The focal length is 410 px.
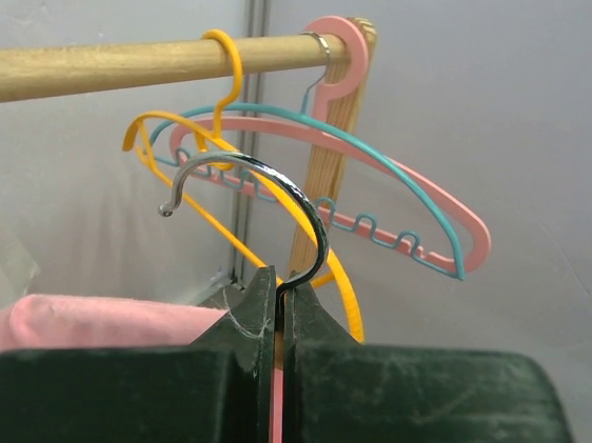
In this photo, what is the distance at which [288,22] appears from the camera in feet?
2.17

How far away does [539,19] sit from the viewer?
19.14 inches

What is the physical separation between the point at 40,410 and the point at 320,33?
16.66 inches

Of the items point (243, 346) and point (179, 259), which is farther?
point (179, 259)

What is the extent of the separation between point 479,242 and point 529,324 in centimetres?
28.5

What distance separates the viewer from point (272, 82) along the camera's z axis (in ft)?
2.37

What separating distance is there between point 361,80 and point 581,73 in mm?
273

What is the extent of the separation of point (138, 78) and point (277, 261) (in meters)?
0.64

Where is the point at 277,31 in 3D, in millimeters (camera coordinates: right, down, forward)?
(-31, -310, 677)

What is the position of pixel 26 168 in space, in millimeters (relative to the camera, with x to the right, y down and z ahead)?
(-325, -64, 487)

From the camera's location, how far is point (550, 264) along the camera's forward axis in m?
0.57

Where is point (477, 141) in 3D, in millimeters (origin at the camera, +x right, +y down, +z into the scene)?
(247, -109, 569)

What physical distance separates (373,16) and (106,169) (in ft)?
1.43

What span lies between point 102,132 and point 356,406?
0.60 m

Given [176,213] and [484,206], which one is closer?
[484,206]

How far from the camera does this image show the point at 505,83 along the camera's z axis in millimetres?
527

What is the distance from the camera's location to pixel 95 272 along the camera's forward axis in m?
0.63

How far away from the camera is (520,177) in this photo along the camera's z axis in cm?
55.3

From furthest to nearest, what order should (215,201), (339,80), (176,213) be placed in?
(215,201), (176,213), (339,80)

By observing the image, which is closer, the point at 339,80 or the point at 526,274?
the point at 339,80

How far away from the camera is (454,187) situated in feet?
1.99

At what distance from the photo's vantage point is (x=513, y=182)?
0.56 m

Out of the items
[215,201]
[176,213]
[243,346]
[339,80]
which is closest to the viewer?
[243,346]
